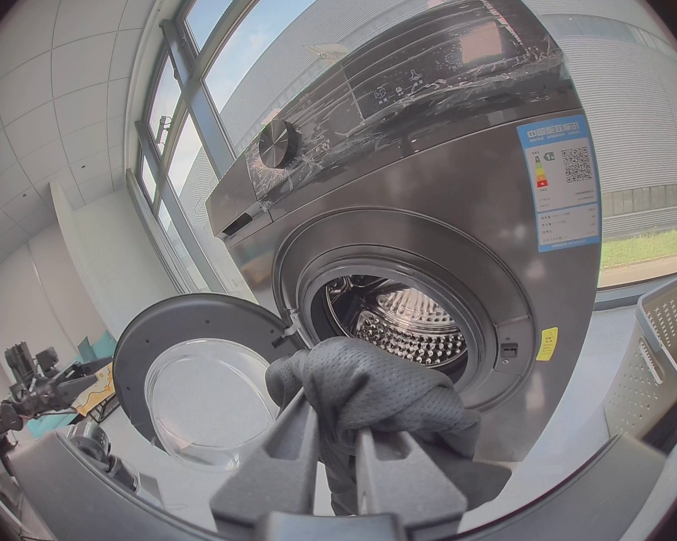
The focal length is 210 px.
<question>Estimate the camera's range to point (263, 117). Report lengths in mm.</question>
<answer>964 mm</answer>
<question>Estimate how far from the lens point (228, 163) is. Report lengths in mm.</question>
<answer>1176 mm</answer>
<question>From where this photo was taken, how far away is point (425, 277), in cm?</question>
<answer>23.3 cm</answer>
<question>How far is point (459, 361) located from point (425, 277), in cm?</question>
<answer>22.7 cm</answer>
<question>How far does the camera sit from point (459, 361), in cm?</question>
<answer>33.2 cm</answer>
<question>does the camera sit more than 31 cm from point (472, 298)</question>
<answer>No</answer>
